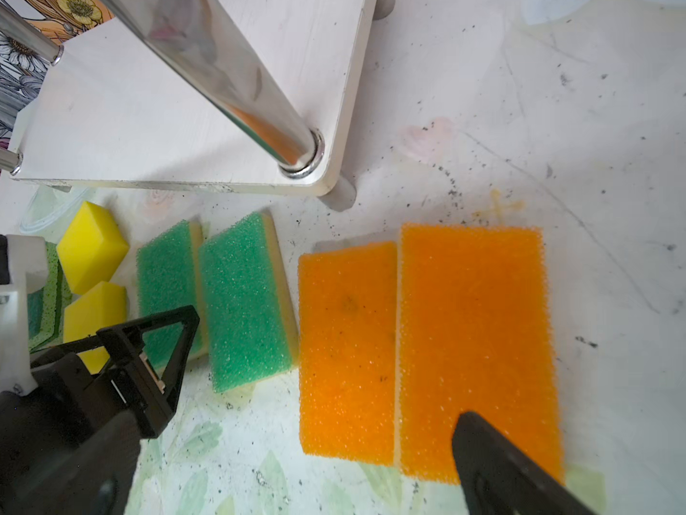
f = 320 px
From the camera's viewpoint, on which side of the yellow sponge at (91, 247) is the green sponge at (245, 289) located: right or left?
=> Right
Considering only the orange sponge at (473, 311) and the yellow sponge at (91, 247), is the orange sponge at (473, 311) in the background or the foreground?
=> The foreground
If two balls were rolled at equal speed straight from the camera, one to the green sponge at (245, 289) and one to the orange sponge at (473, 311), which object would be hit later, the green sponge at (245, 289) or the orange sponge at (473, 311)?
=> The green sponge
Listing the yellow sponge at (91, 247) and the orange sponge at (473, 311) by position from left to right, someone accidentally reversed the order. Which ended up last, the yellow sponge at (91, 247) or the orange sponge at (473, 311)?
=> The yellow sponge
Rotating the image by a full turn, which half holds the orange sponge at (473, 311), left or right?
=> Right
